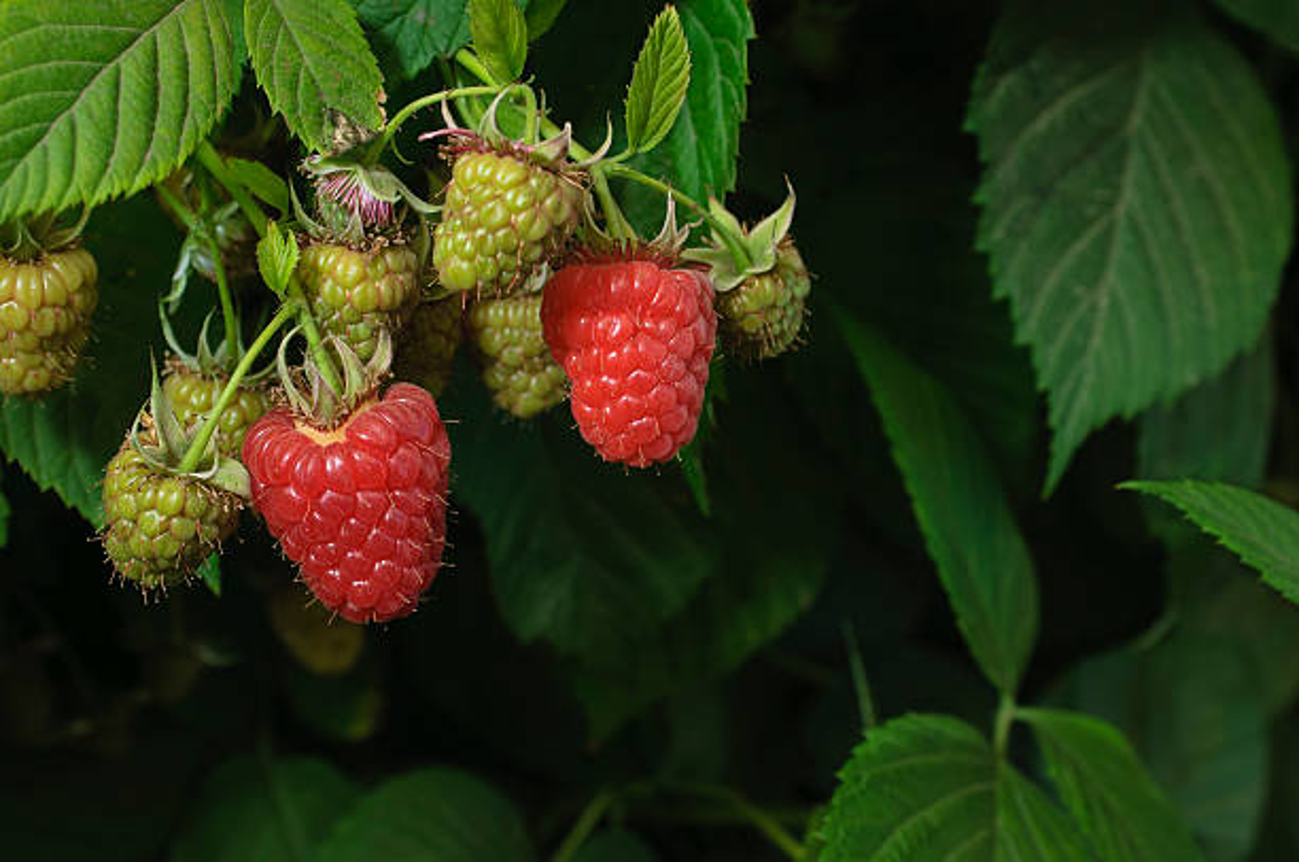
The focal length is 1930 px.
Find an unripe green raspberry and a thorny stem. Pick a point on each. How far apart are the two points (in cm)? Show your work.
Unripe green raspberry: at (501, 221), depth ~ 18.9 cm
Thorny stem: at (234, 387), depth ~ 19.8 cm
Difference across the image ~ 3.2 cm
Depth difference = 19.8 - 18.9 = 0.9 cm
Straight-line distance = sqrt(difference across the image**2 + depth difference**2) = sqrt(3.2**2 + 0.9**2) = 3.3 cm
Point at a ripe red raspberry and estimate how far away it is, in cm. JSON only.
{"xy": [357, 500], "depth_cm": 19.8}
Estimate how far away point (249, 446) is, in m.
0.198
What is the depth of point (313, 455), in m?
0.196
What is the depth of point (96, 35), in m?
0.198
